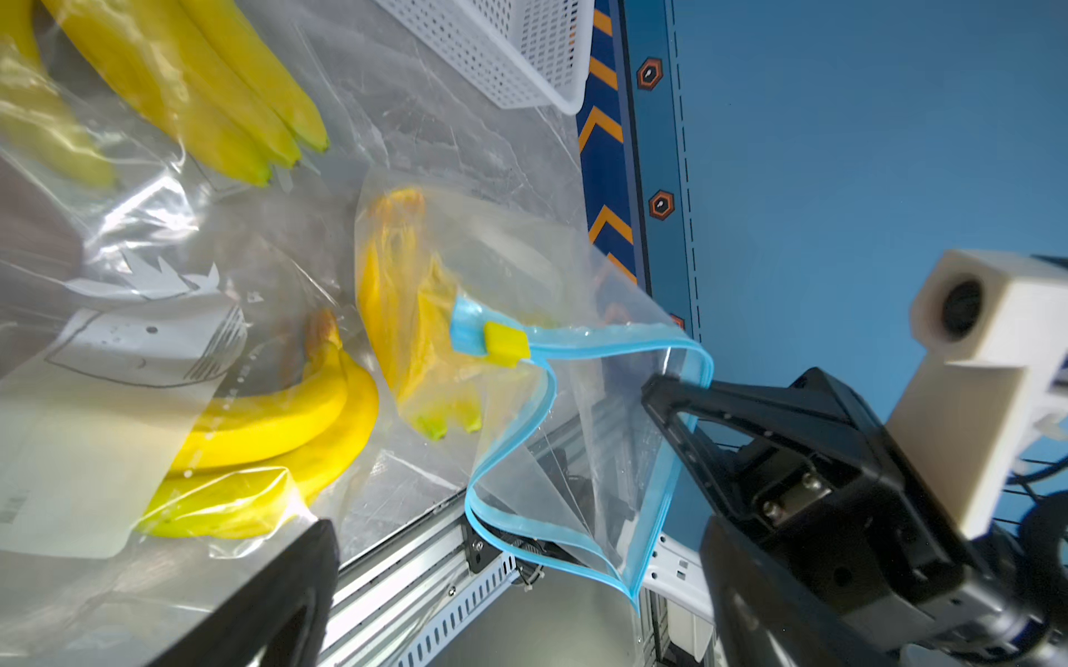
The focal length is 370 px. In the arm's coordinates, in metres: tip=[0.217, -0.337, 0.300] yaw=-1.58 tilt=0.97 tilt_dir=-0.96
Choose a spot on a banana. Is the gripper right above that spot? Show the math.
Banana: pixel (228, 31)
Where the gripper would land: (272, 427)
Error right in the image ≈ -0.012 m
Error up in the image ≈ 0.248 m
Image right, in the arm's axes = (cos(yaw), sin(yaw)) = (cos(-1.58), sin(-1.58)) = (-0.009, -1.000)
Image up, in the arm's axes = (-sin(yaw), cos(yaw)) = (1.000, -0.009)
Move = error right × image right + error up × image up = -0.012 × (-0.009, -1.000) + 0.248 × (1.000, -0.009) = (0.248, 0.010) m
Goal = tip + move = (0.217, -0.337) + (0.248, 0.010) = (0.465, -0.327) m
Distance to move = √(0.248² + 0.010²) = 0.248 m
Lined up (within 0.02 m)? 0.248 ≥ 0.02, so no
